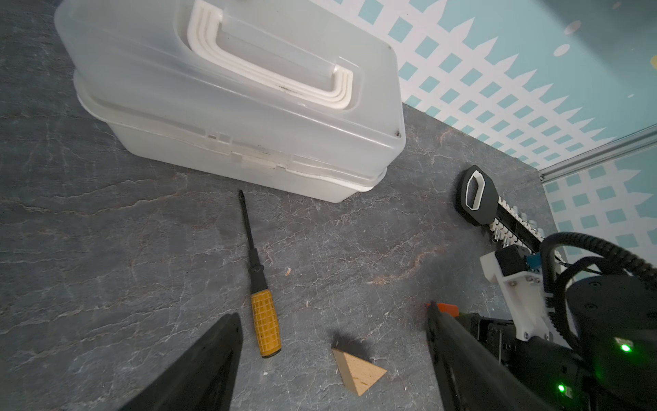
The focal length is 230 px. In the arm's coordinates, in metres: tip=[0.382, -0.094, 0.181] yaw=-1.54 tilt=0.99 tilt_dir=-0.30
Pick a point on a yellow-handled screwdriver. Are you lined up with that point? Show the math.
Yellow-handled screwdriver: at (265, 320)
Spot straight below the gripper: (261, 321)
Offset right in the picture ≈ 0.004 m
Offset up in the picture ≈ 0.001 m
Picture right, in the arm's axes = (cos(yaw), sin(yaw)) = (cos(-1.54), sin(-1.54)) = (0.031, -1.000)
Picture up, in the arm's axes = (-sin(yaw), cos(yaw)) = (1.000, 0.031)
Move = offset right × picture right + offset up × picture up = 0.004 × (0.031, -1.000) + 0.001 × (1.000, 0.031) = (0.001, -0.004) m
Target = tip + move = (0.382, -0.094) + (0.001, -0.004) = (0.383, -0.098) m
Distance to move = √(0.001² + (-0.004)²) = 0.004 m
Lined up (within 0.02 m)? 0.004 < 0.02, so yes
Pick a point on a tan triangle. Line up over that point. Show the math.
Tan triangle: at (359, 373)
Spot straight below the gripper: (261, 321)
Offset right in the picture ≈ 0.102 m
Offset up in the picture ≈ -0.044 m
Picture right, in the arm's axes = (cos(yaw), sin(yaw)) = (cos(-1.54), sin(-1.54)) = (0.031, -1.000)
Picture up, in the arm's axes = (-sin(yaw), cos(yaw)) = (1.000, 0.031)
Move = offset right × picture right + offset up × picture up = 0.102 × (0.031, -1.000) + (-0.044) × (1.000, 0.031) = (-0.041, -0.103) m
Target = tip + move = (0.382, -0.094) + (-0.041, -0.103) = (0.341, -0.197) m
Distance to move = √((-0.041)² + (-0.103)²) = 0.111 m
Lined up before moving (within 0.02 m)? 0.111 ≥ 0.02, so no
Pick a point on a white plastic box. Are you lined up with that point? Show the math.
White plastic box: at (247, 90)
Spot straight below the gripper: (261, 321)
Offset right in the picture ≈ -0.049 m
Offset up in the picture ≈ 0.141 m
Picture right, in the arm's axes = (cos(yaw), sin(yaw)) = (cos(-1.54), sin(-1.54)) = (0.031, -1.000)
Picture up, in the arm's axes = (-sin(yaw), cos(yaw)) = (1.000, 0.031)
Move = offset right × picture right + offset up × picture up = -0.049 × (0.031, -1.000) + 0.141 × (1.000, 0.031) = (0.139, 0.053) m
Target = tip + move = (0.382, -0.094) + (0.139, 0.053) = (0.521, -0.041) m
Distance to move = √(0.139² + 0.053²) = 0.149 m
Lined up (within 0.02 m)? 0.149 ≥ 0.02, so no
